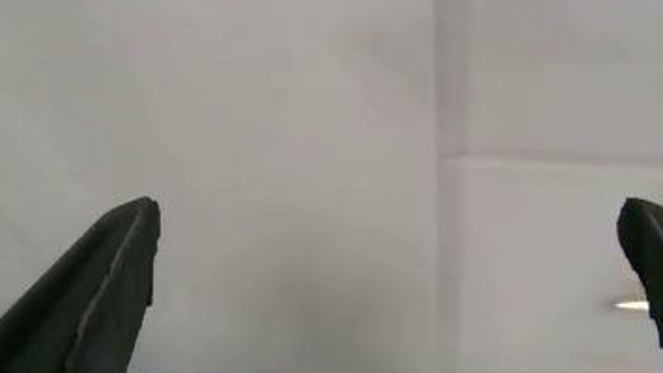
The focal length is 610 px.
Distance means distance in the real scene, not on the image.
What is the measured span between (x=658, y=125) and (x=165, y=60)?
28.5 centimetres

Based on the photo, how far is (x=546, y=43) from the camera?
31.3 centimetres

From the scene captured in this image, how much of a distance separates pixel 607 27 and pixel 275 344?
0.490 m

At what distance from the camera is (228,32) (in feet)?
1.120

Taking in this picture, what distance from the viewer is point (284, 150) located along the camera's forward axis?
0.407 m

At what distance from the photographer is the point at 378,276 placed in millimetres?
514

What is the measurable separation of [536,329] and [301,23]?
0.364 meters

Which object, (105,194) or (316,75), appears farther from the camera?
(105,194)

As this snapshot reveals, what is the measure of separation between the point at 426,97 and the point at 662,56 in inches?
4.80

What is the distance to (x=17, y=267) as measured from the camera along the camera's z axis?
0.627 metres

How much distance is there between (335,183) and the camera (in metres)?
0.427

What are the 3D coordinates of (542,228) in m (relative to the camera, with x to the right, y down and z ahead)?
(0.149, 0.030, 0.426)

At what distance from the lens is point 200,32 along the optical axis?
34.5cm

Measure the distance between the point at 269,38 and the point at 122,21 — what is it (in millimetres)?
84

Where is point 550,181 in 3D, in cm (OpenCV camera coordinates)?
(14.0, -0.3, 38.8)

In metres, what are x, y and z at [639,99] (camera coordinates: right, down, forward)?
(0.167, -0.047, 0.329)

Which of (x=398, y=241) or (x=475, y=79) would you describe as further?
(x=398, y=241)

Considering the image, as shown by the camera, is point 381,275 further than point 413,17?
Yes

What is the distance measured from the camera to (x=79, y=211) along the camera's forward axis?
0.514 meters

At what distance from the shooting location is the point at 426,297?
20.80 inches

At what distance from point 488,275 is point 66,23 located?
34.5 centimetres
